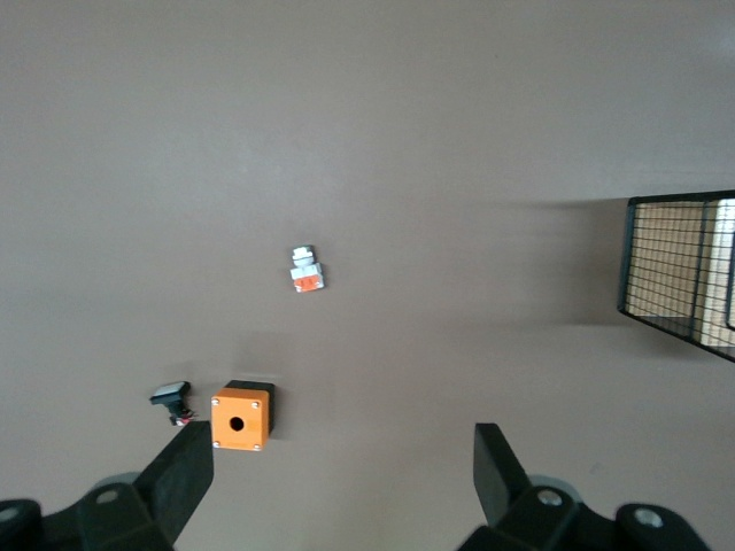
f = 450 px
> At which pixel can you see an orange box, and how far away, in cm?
240,419, 63.1 cm
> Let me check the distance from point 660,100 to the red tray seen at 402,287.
I can't find the red tray in this picture.
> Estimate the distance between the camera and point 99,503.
Around 10.2 cm.
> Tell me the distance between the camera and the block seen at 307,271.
Around 61.5 cm.
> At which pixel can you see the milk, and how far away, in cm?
I can't find the milk in this picture.
